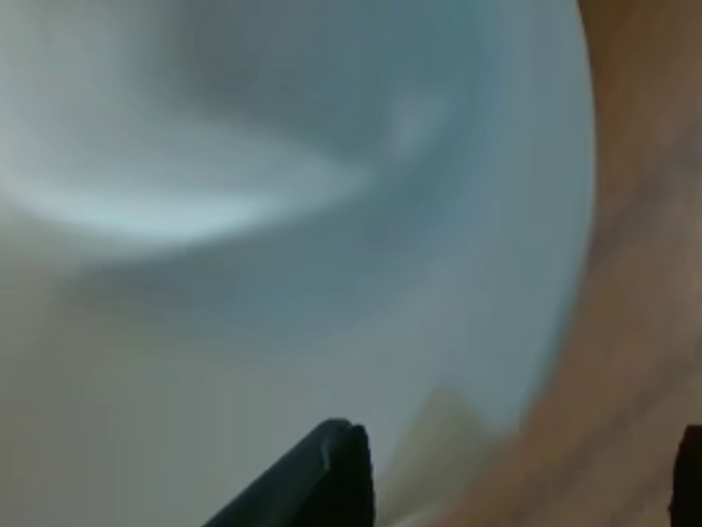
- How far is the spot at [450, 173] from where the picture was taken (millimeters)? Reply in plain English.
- The spot at [450, 173] sits about 124 millimetres away.
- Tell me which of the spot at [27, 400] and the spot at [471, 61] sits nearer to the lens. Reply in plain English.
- The spot at [471, 61] is closer to the camera.
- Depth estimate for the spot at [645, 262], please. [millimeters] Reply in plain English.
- It's about 124 millimetres away.
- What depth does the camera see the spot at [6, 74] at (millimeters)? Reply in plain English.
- Somewhere near 139 millimetres.
